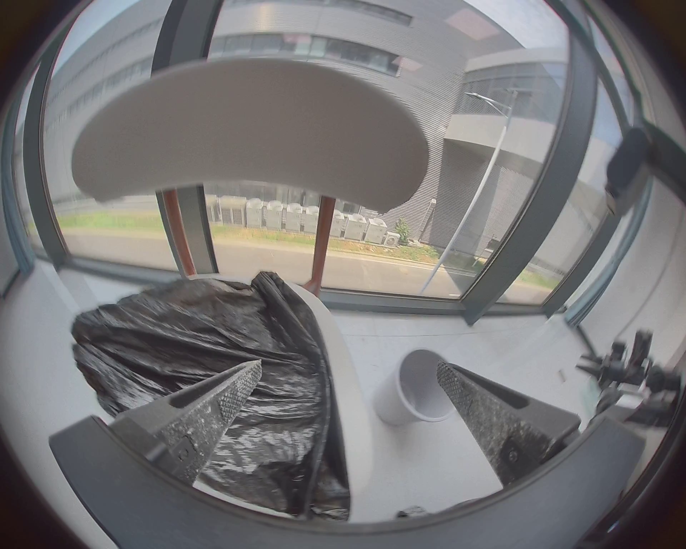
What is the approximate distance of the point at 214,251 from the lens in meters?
0.701

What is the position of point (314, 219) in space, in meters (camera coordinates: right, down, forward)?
(-0.106, -0.206, 0.674)

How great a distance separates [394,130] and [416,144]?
2.7cm

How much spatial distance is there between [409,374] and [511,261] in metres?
0.781

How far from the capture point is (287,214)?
648mm

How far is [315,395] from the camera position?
204 millimetres

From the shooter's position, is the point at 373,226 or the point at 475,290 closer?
the point at 373,226

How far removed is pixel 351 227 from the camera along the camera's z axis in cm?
70.7

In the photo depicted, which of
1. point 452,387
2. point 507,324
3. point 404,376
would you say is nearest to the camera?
point 452,387

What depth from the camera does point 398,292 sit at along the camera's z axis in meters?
0.986

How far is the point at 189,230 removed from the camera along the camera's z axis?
52.2cm

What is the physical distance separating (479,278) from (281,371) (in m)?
1.169

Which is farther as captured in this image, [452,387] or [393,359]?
[393,359]

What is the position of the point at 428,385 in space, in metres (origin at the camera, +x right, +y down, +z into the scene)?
(0.307, 0.397, 0.569)

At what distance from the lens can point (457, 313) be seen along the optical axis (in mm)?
1039

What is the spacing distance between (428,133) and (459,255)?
60.6 cm

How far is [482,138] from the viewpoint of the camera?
1.580 ft

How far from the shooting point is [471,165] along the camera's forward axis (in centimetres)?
55.6

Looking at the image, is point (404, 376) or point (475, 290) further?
point (475, 290)

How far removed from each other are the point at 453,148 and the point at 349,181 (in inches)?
23.29

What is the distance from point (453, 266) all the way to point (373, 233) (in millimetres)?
506

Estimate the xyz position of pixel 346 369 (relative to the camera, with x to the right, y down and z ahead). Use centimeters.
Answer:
(0.5, 13.8, 25.4)

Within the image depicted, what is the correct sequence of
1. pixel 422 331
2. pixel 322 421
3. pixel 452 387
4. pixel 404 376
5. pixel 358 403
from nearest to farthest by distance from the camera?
1. pixel 452 387
2. pixel 322 421
3. pixel 358 403
4. pixel 404 376
5. pixel 422 331
